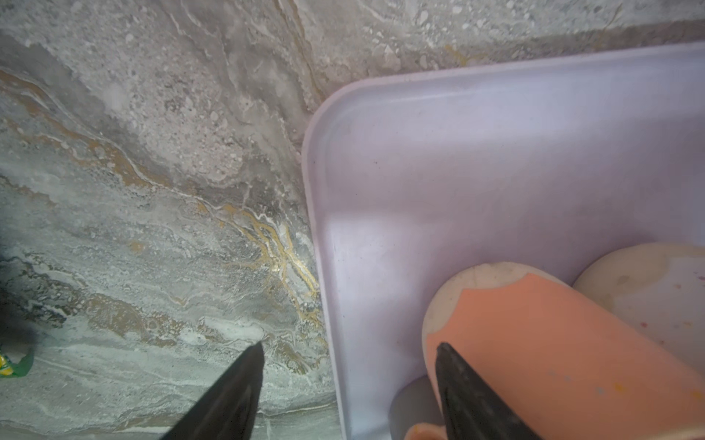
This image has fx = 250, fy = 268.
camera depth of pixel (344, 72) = 119 millimetres
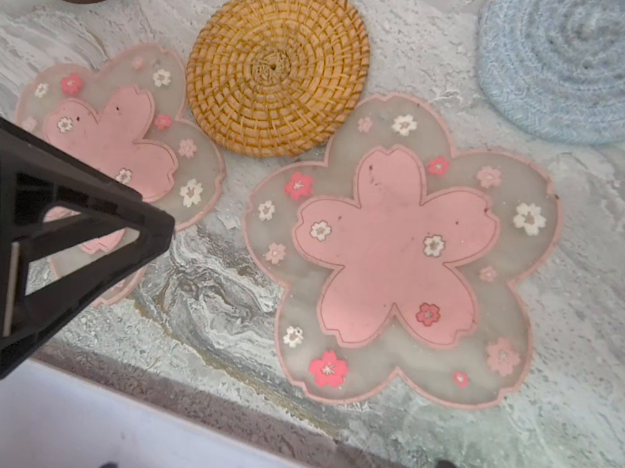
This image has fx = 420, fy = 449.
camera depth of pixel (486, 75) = 233 millimetres
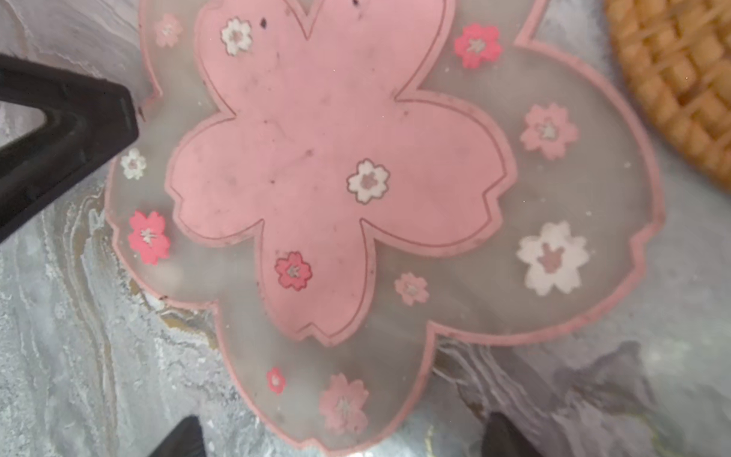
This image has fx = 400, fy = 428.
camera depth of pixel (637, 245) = 89 millimetres
